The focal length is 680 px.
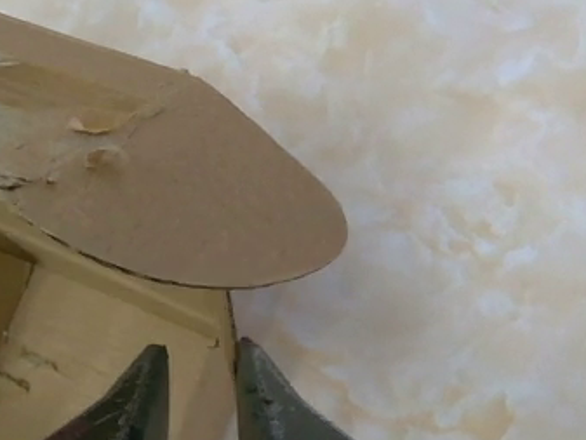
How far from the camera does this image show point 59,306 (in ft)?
0.954

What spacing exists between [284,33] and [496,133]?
4.21 inches

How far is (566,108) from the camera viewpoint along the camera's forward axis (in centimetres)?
29.5

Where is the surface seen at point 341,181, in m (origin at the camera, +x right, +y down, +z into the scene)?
(0.020, -0.016, 0.299)

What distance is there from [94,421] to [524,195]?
229 mm

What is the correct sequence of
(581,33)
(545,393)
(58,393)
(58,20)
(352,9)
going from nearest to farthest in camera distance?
(545,393), (58,393), (581,33), (352,9), (58,20)

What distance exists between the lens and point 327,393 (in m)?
0.271

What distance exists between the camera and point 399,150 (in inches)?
11.81

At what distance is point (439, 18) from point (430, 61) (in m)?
0.022

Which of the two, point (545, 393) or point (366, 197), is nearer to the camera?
point (545, 393)

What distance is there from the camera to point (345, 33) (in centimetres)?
32.3

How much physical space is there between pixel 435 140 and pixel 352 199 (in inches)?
1.70

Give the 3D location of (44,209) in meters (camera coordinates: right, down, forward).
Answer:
(-0.044, -0.002, 0.118)

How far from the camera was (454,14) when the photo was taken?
0.317 meters

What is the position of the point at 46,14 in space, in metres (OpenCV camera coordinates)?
(-0.130, -0.108, 0.354)

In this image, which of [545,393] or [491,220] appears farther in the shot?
[491,220]

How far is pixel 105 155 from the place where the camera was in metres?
0.128

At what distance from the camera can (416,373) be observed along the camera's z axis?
269mm

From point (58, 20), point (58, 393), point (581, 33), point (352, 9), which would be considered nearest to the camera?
point (58, 393)

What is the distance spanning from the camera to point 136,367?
4.85 inches

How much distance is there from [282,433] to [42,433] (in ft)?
0.726

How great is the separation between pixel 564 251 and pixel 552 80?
0.243 feet

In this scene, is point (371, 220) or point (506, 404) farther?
point (371, 220)
